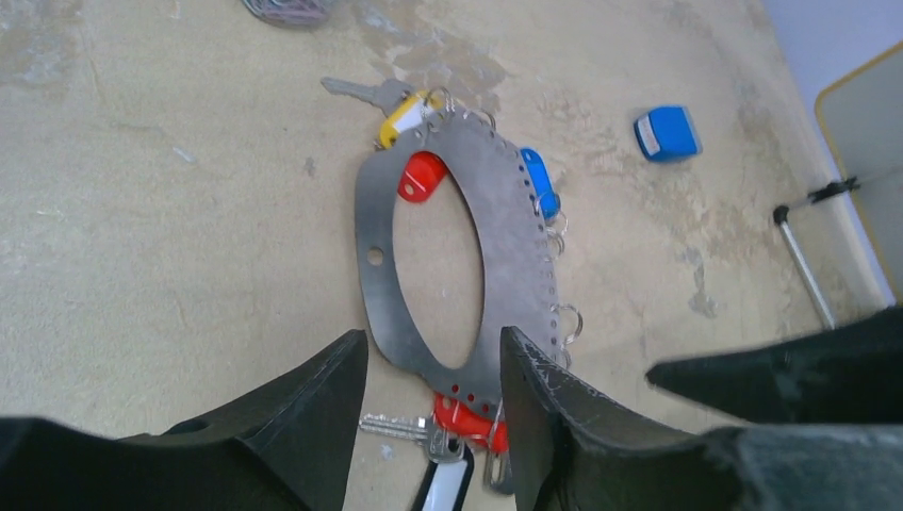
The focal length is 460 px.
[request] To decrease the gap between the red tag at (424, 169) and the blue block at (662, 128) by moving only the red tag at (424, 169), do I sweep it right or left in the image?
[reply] Right
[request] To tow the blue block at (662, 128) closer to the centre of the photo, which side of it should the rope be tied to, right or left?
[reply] Left
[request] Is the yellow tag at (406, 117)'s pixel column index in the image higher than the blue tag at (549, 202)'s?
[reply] No
